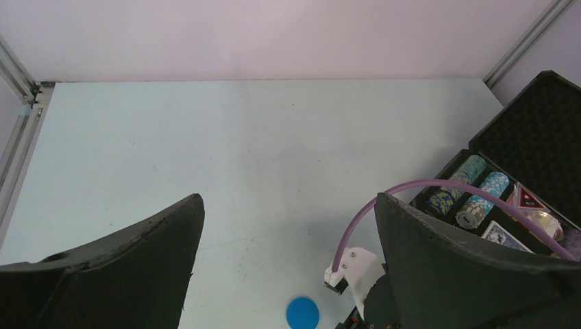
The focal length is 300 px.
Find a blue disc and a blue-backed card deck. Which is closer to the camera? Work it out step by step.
Blue disc: at (301, 310), depth ~ 44.6 cm
Blue-backed card deck: at (497, 234), depth ~ 50.8 cm
Comparison: 44.6 < 50.8
Answer: blue disc
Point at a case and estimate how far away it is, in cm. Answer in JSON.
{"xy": [527, 143], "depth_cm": 58.7}
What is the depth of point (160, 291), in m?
0.10
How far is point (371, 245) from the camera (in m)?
0.52
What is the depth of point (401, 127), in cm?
70.0
